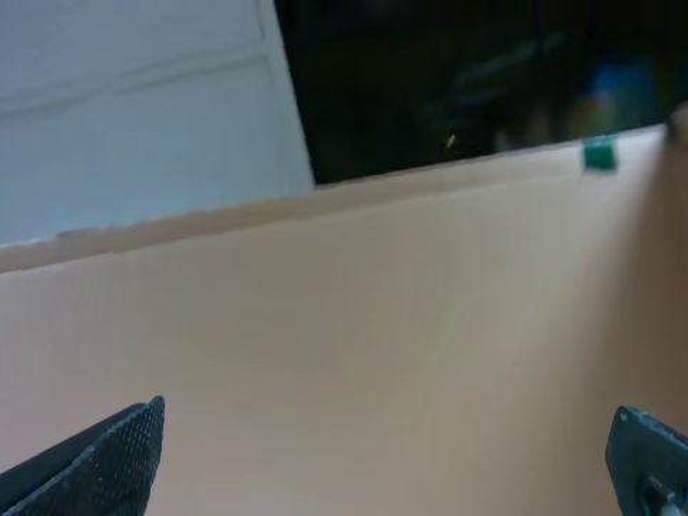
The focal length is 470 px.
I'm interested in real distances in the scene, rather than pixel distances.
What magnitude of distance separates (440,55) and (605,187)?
1.787 m

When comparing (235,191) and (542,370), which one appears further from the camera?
(235,191)

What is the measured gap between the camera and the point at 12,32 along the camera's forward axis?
6.857ft

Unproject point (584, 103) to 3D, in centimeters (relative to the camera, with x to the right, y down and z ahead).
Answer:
(118.0, -75.7, 217.5)

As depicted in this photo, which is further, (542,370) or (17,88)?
(17,88)

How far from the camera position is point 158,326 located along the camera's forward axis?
0.606 m

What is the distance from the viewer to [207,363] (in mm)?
610

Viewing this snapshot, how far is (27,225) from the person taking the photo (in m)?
2.198

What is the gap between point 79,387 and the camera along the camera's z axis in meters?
0.611

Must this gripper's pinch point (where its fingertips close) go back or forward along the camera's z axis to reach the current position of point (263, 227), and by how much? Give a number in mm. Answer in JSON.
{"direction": "forward", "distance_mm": 504}

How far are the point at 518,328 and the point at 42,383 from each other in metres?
0.613

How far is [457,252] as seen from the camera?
60.3 centimetres

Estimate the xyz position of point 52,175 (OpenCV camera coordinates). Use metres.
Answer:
(-1.288, -0.367, 2.168)

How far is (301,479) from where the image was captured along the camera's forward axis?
622 mm

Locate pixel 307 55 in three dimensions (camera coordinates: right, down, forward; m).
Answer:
(-0.163, -0.933, 2.151)

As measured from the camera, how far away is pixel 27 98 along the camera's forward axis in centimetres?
212.7

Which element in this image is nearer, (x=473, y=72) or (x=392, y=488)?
(x=392, y=488)

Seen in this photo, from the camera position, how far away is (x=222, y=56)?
2098 millimetres

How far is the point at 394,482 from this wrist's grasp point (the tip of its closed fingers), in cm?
59.6

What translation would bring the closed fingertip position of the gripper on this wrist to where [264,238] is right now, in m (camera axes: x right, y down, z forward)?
(-0.107, -0.059, 0.505)

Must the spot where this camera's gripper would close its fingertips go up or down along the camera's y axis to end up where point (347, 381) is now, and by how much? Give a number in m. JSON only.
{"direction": "down", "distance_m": 0.128}

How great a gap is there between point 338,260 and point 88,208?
1959 millimetres

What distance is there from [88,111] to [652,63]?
2.654m

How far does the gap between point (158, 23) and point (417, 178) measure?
6.433 ft

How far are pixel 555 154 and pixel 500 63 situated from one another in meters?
1.816
